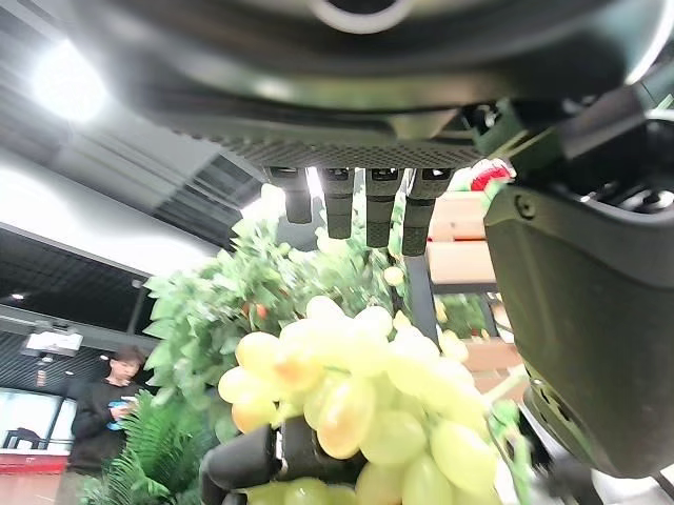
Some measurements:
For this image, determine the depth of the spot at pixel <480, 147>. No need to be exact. 6 cm
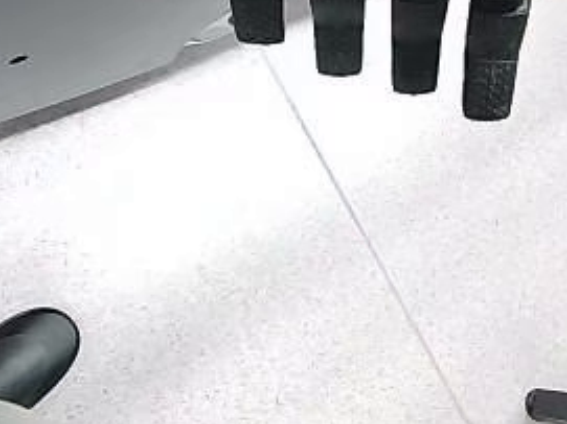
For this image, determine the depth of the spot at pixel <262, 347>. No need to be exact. 62 cm
